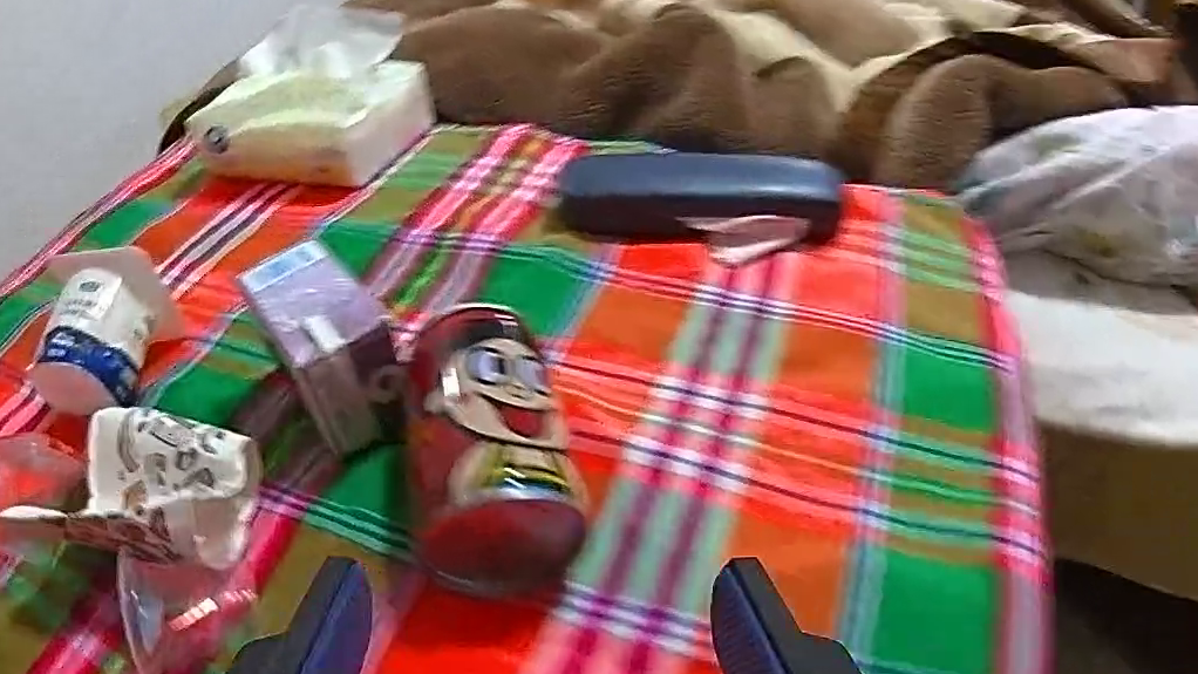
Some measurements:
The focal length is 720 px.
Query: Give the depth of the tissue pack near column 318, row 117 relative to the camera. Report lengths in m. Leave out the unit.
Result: 0.399
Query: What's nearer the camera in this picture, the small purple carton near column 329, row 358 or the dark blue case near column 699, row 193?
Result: small purple carton
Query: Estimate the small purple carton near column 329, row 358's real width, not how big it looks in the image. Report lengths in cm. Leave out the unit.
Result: 3.8
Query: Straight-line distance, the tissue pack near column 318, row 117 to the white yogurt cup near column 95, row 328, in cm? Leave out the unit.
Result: 19.8
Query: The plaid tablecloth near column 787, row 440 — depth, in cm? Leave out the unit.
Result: 25.3
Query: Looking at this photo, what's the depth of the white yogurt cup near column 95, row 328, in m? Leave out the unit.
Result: 0.270
